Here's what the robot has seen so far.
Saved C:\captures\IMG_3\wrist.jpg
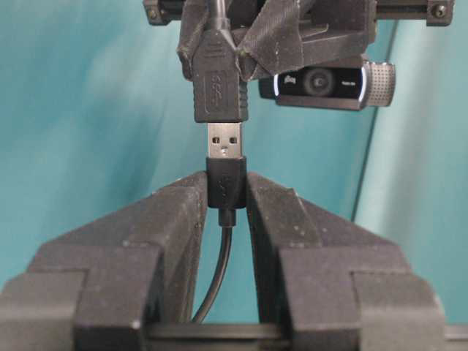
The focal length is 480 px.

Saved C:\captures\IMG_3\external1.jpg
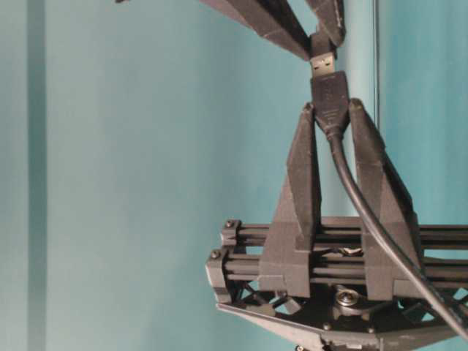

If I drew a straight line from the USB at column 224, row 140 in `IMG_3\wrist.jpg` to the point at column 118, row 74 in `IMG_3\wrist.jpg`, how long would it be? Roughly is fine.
Roughly 17 centimetres in a straight line.
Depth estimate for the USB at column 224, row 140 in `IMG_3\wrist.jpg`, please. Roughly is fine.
Depth: 16 centimetres.
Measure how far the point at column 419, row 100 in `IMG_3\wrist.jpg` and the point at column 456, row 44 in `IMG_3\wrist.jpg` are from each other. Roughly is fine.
~10 centimetres
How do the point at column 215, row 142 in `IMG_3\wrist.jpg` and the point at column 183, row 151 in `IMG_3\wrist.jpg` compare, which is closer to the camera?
The point at column 215, row 142 in `IMG_3\wrist.jpg`, I think.
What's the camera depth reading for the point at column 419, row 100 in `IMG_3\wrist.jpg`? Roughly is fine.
Depth: 66 centimetres.
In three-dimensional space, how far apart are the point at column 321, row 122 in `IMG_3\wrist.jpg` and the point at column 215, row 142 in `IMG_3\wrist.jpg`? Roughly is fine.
Close to 37 centimetres.
